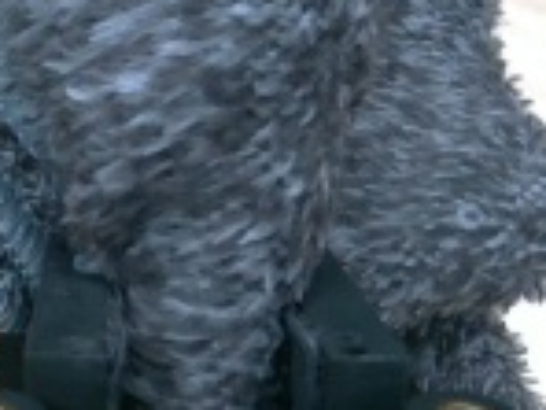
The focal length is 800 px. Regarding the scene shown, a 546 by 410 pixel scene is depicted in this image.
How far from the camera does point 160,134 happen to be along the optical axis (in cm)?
8.0

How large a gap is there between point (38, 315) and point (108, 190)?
1.5 cm

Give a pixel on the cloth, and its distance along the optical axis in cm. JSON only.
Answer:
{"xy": [201, 352], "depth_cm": 8.1}

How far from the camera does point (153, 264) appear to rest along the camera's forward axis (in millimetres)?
82

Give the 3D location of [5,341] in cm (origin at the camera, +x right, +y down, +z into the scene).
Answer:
(-2.9, 1.5, 8.4)

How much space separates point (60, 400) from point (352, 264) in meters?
0.05

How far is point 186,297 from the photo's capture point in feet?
0.27

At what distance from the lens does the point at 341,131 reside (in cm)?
9.2

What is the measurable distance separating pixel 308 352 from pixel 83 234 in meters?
0.03

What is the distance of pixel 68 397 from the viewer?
0.07 m

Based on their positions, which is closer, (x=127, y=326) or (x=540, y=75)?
(x=127, y=326)

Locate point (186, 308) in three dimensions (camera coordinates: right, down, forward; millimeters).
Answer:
(-9, 10, 81)

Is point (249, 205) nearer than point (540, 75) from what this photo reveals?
Yes

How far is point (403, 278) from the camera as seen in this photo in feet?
0.36

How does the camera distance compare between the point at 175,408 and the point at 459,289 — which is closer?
the point at 175,408

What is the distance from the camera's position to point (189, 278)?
81 mm

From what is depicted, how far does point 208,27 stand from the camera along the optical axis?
0.08 metres

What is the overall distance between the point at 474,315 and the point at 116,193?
6.5 centimetres
